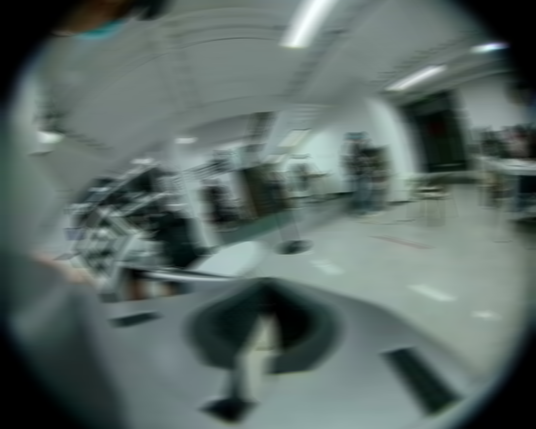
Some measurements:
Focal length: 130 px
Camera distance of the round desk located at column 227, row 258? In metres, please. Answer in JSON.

{"answer_m": 0.74}

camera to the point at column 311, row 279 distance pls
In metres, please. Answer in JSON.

{"answer_m": 1.19}

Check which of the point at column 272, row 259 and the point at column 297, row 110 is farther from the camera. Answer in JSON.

{"answer": "point at column 297, row 110"}

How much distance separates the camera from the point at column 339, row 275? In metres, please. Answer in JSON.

{"answer_m": 1.10}

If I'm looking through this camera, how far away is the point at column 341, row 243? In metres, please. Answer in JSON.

{"answer_m": 1.63}

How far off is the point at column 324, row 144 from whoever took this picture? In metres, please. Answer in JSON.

{"answer_m": 3.31}

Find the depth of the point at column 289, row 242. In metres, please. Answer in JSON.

{"answer_m": 2.18}

